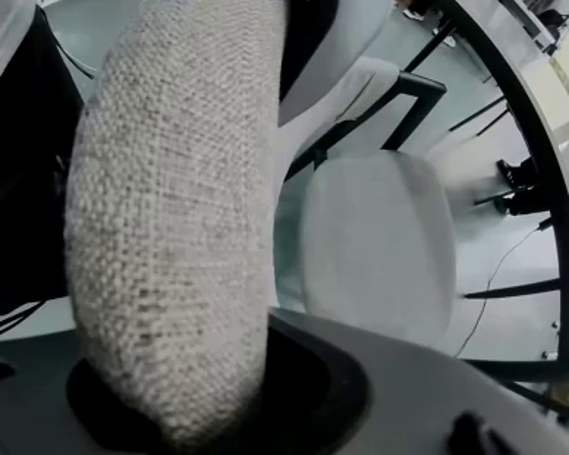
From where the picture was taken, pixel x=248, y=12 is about 7cm away.
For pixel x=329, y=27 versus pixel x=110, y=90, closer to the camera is pixel x=110, y=90.
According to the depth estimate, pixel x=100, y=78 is 5cm from the camera.
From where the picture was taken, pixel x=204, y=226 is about 6cm away.
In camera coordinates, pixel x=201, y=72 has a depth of 6cm.
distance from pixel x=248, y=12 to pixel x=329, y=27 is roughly 4cm
